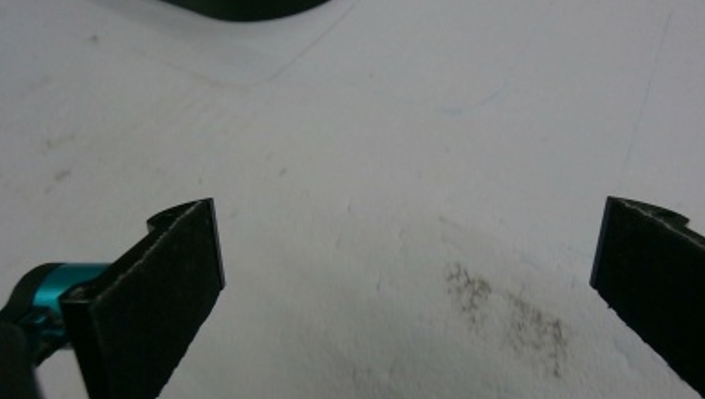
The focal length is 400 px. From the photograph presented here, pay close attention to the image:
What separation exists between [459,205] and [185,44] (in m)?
0.231

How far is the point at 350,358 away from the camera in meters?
0.146

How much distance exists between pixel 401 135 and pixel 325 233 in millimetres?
70

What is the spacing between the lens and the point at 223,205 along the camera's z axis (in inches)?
7.69

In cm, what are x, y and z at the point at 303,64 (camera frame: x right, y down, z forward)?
(-3.2, -8.8, 25.6)

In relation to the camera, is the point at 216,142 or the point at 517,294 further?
the point at 216,142

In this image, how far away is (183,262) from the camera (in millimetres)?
79

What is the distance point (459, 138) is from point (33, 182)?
0.234 m

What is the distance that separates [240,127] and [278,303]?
0.365 feet

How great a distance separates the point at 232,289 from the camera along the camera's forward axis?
0.169 m

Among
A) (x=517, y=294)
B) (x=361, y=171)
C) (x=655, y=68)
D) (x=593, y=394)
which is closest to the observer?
(x=593, y=394)

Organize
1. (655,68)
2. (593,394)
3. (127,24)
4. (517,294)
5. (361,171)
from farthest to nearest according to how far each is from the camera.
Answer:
(127,24) > (655,68) > (361,171) > (517,294) > (593,394)

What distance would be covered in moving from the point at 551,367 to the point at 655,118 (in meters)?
0.146

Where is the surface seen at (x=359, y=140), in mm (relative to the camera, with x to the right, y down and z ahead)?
(4, -31, 211)

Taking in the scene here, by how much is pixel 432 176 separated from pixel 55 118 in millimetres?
239

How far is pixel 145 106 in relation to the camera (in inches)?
9.83

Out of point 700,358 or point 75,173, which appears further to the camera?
point 75,173

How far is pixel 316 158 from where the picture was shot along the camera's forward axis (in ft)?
0.678

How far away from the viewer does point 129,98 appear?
0.840 feet

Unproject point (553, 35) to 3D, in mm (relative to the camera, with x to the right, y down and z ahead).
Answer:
(129, -105, 246)

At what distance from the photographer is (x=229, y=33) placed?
0.948 ft

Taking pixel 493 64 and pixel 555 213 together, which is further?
pixel 493 64

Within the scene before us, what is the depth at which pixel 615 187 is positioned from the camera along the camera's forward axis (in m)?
0.175
